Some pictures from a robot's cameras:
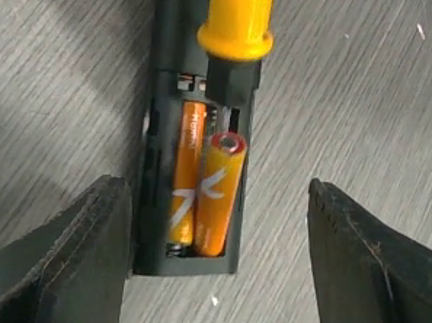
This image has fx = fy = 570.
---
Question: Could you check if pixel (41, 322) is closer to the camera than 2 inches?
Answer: no

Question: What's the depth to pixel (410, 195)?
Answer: about 10.4 inches

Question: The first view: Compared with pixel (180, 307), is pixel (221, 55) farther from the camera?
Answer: no

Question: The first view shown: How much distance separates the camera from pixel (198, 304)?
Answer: about 7.6 inches

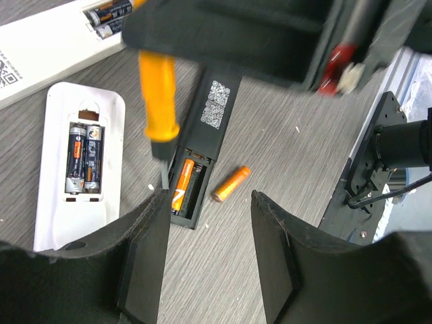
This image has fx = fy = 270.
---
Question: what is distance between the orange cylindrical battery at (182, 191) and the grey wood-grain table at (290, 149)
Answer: about 5.8 inches

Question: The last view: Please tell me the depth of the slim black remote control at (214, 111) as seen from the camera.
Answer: about 9.2 inches

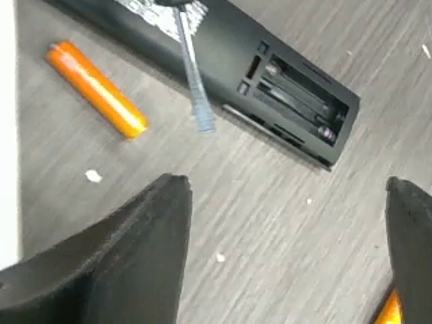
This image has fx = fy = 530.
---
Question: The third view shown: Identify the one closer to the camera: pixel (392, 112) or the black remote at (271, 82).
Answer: the black remote at (271, 82)

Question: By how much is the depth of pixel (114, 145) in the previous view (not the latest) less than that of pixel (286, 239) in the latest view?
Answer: 2.3 inches

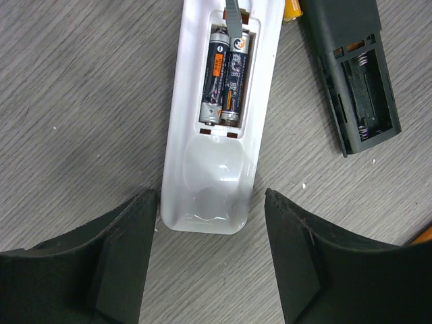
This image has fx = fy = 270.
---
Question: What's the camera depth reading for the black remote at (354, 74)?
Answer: about 5.7 inches

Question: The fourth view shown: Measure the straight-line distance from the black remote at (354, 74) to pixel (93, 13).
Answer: about 5.6 inches

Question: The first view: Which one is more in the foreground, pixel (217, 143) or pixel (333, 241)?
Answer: pixel (333, 241)

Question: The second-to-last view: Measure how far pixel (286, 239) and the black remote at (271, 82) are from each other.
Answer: about 2.8 inches

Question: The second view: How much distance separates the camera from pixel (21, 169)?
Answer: about 6.6 inches

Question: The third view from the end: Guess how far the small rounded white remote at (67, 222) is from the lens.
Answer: about 6.4 inches

